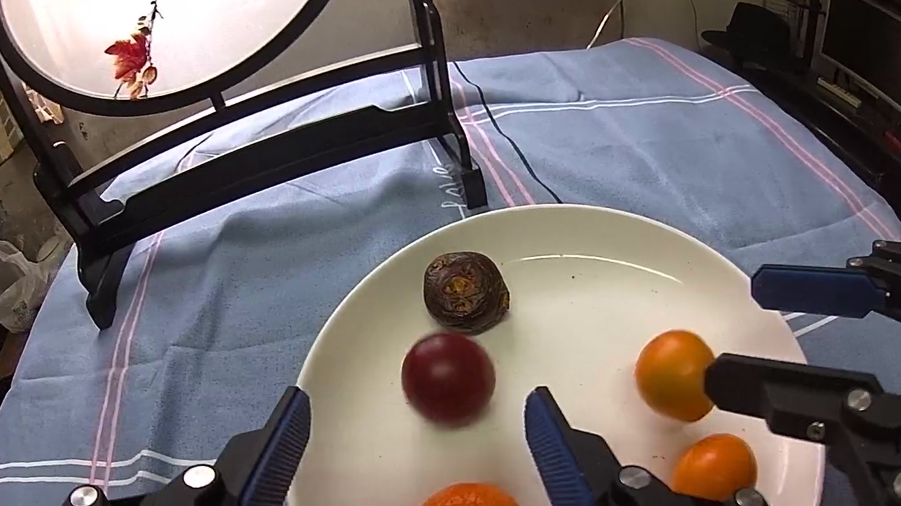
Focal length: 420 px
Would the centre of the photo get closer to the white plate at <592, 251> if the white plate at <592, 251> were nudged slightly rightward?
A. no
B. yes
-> A
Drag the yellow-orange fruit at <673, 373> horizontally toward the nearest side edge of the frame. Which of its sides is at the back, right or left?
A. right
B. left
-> B
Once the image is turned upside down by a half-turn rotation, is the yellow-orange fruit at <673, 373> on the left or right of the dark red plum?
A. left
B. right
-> A
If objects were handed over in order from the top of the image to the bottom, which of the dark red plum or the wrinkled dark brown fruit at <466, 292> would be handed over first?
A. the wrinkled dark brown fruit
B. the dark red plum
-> A
